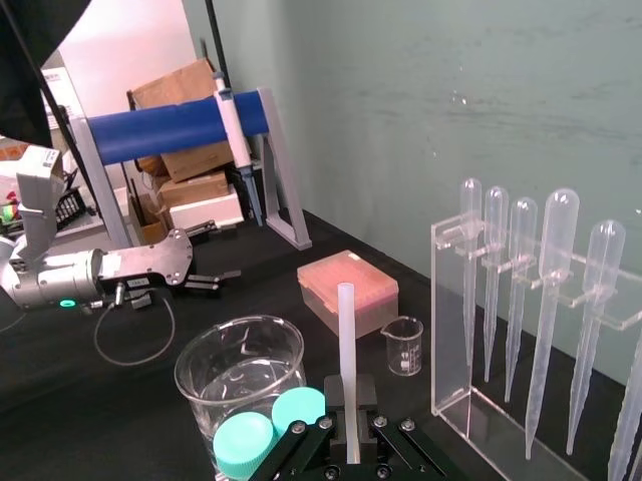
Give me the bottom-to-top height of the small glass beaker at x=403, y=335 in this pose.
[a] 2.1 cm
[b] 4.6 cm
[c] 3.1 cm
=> b
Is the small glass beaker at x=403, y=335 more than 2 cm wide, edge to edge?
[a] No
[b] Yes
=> b
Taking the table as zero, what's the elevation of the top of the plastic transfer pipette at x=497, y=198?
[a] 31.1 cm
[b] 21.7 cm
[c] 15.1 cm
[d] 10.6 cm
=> b
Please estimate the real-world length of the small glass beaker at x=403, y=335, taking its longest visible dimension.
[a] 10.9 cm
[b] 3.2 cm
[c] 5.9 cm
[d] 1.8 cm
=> c
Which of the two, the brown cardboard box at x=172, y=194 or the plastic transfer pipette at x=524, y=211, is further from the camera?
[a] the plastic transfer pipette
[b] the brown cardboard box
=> b
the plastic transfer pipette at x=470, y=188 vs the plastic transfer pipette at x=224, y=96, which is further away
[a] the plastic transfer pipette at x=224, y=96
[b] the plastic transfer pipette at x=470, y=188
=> a
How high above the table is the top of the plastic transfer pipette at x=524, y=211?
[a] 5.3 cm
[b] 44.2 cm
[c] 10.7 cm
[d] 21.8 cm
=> d
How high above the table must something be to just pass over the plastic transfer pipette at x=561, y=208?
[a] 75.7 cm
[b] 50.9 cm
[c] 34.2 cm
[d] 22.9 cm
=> d
